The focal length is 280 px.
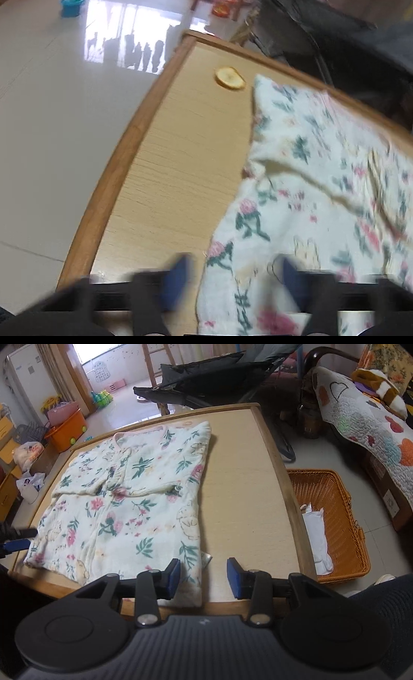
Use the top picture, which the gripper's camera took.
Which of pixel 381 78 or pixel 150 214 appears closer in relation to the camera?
pixel 150 214

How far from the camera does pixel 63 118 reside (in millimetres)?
788

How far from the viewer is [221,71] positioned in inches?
11.85

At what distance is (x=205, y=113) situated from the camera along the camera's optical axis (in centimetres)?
25.6

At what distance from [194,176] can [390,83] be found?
75.3cm

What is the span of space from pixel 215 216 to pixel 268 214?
0.037 meters

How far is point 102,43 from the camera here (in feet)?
3.602

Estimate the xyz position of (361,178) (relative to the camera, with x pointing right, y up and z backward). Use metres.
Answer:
(0.163, -0.009, -0.261)

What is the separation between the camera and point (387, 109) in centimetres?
113.5

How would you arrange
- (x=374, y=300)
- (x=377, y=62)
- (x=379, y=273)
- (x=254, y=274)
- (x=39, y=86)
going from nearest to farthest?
(x=374, y=300) → (x=254, y=274) → (x=379, y=273) → (x=377, y=62) → (x=39, y=86)

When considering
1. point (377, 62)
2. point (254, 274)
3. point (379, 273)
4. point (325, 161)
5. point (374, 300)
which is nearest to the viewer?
point (374, 300)

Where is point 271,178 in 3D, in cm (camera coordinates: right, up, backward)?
(4.8, -0.8, -20.0)

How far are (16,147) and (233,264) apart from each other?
786 millimetres

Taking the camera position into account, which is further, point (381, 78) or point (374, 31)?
point (374, 31)

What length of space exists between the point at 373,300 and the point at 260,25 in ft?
2.589

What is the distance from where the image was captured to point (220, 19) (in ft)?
5.344

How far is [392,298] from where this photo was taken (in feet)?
0.227

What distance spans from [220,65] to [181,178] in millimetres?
179

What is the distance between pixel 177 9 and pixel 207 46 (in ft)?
4.861

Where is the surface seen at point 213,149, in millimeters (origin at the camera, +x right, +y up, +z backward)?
(6, 15, -230)

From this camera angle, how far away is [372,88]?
2.301ft

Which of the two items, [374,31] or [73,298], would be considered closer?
[73,298]

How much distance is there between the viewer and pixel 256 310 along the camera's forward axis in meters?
0.150
